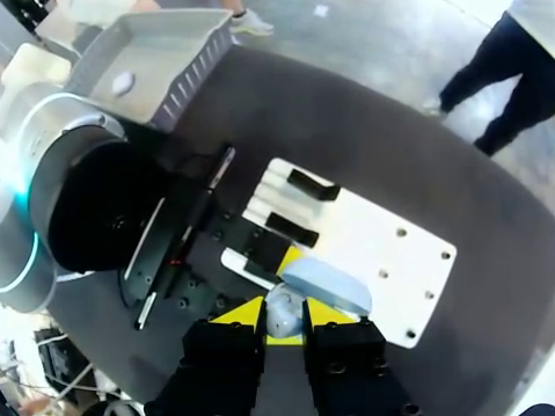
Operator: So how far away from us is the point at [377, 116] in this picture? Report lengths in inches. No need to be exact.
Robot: ~13 inches.
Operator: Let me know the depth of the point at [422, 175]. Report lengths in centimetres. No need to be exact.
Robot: ~31 centimetres.
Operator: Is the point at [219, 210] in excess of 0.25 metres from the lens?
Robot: Nope.
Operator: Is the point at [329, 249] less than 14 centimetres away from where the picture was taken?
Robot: Nope.
